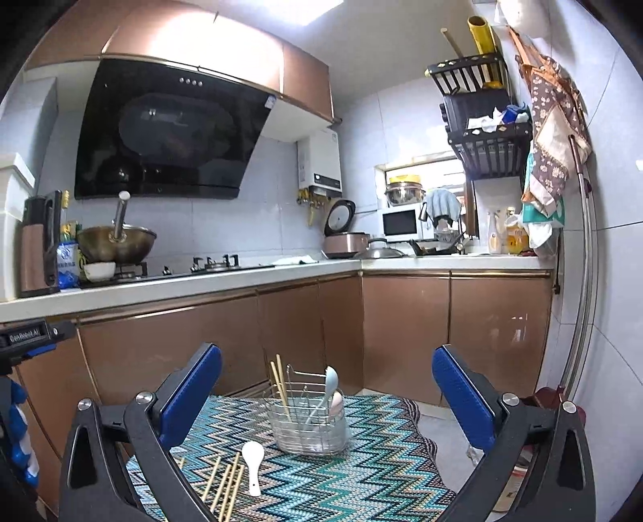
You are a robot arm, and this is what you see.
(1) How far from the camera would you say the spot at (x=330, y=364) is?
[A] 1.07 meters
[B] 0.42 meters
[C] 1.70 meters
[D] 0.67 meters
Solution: [A]
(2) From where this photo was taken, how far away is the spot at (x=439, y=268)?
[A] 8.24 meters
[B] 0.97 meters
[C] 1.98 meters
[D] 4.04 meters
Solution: [B]
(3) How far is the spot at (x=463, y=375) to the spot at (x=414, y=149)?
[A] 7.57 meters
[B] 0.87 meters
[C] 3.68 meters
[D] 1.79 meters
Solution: [D]
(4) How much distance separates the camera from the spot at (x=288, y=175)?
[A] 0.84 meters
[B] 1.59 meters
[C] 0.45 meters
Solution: [B]
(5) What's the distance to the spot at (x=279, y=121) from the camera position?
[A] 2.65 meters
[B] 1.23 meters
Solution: [B]
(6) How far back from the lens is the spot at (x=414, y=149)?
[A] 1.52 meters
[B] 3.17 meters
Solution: [A]
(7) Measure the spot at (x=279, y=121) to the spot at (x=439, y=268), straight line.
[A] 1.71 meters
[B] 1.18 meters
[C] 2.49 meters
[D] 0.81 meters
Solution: [B]
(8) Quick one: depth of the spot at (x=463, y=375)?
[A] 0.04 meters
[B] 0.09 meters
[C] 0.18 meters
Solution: [B]
